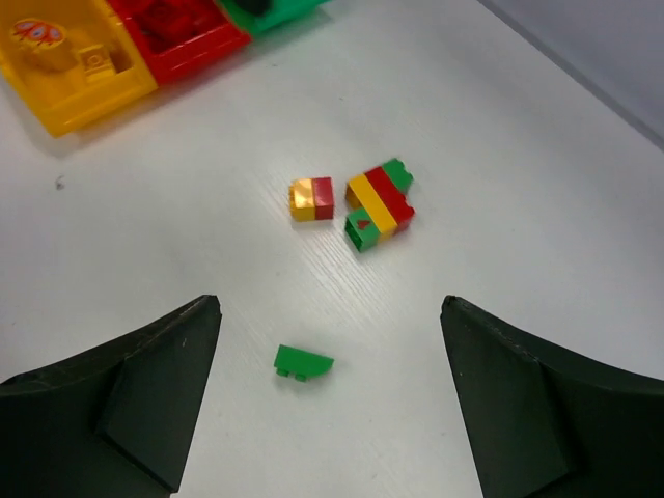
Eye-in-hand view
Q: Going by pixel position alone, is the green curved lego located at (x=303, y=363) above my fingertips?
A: Nope.
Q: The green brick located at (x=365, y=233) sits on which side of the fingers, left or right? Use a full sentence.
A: Measured against the claw, the green brick located at (x=365, y=233) lies right.
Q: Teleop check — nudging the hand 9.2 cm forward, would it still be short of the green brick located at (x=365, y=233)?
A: yep
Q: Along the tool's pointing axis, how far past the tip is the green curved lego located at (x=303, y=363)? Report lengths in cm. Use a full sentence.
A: Ignoring sideways offset, the green curved lego located at (x=303, y=363) is ahead of the fingertips along the approach axis by 7 cm.
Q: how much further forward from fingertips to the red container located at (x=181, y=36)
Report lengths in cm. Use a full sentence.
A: The fingertips would draw level with the red container located at (x=181, y=36) after a forward move of 38 cm.
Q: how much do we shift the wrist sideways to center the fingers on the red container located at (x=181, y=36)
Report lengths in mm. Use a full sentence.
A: The TCP must translate sideways to align with the red container located at (x=181, y=36), by 164 mm left.
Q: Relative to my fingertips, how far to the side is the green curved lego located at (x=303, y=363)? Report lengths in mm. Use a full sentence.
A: Compared with the fingertips, the green curved lego located at (x=303, y=363) sits off to the side by 21 mm left.
